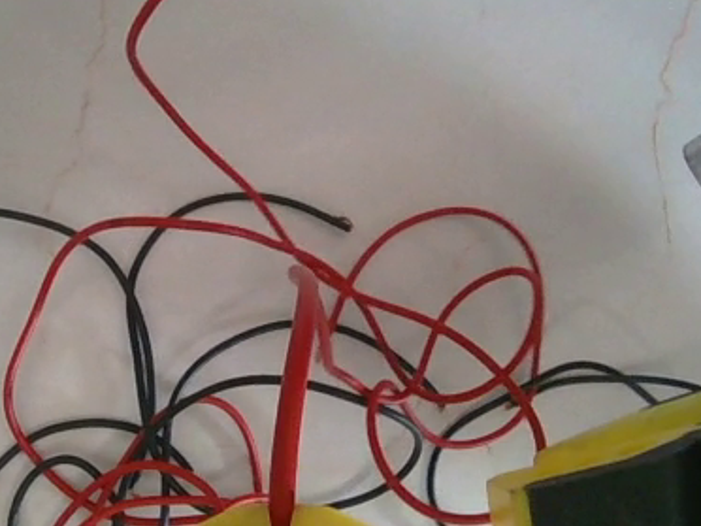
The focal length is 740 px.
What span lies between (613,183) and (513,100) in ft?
0.191

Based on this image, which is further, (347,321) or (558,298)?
(558,298)

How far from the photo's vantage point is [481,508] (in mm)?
303

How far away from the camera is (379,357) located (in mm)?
301

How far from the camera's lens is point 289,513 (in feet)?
0.284

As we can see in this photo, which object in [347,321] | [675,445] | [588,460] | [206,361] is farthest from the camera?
[347,321]

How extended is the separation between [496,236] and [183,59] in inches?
5.94

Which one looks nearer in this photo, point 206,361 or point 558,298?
point 206,361

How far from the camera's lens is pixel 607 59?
13.98 inches

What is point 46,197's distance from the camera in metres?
0.276

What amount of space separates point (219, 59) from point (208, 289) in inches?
3.79

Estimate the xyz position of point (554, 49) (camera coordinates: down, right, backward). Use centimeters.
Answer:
(-9.7, 9.2, -34.8)

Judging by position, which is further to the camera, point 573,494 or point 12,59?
point 12,59

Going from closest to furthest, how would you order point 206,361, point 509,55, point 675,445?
point 675,445, point 206,361, point 509,55

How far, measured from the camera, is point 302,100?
31.1 centimetres

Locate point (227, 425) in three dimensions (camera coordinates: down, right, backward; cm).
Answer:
(6.2, -4.7, -28.0)

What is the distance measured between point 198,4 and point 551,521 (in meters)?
0.241

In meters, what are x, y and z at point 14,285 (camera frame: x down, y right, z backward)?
(0.008, -0.127, -0.267)

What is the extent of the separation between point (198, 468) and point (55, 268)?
0.093 m

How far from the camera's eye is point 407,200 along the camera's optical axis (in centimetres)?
31.6

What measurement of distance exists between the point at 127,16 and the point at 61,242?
0.098m

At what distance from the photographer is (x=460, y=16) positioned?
33.8 cm

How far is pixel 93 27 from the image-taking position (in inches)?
11.49
